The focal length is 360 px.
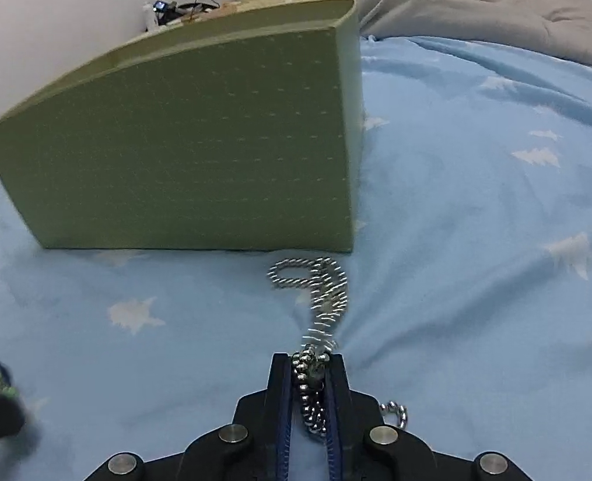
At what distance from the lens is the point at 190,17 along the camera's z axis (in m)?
1.431

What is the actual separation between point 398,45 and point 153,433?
0.615 m

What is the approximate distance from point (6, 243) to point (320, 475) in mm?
345

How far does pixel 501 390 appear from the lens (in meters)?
0.106

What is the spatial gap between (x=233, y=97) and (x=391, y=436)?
13.1cm

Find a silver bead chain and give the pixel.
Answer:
(322, 291)

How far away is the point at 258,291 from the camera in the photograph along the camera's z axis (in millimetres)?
166

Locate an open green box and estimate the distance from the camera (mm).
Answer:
[188,146], 156 mm

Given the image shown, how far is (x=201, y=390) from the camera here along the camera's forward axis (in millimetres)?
127

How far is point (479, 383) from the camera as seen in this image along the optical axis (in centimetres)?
11.0

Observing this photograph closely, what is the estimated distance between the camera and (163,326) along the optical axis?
15.5cm

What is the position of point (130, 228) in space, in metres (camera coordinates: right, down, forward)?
(-0.098, -0.008, 0.199)

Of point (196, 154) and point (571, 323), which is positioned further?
point (196, 154)

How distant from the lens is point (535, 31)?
47.7 cm

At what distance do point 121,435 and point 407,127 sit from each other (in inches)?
11.06

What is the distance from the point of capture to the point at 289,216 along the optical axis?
6.76 inches

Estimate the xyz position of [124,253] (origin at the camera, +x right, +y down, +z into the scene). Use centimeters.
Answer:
(-10.7, 0.6, 20.7)

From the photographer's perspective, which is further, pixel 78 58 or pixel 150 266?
pixel 78 58

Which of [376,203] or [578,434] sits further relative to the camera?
[376,203]
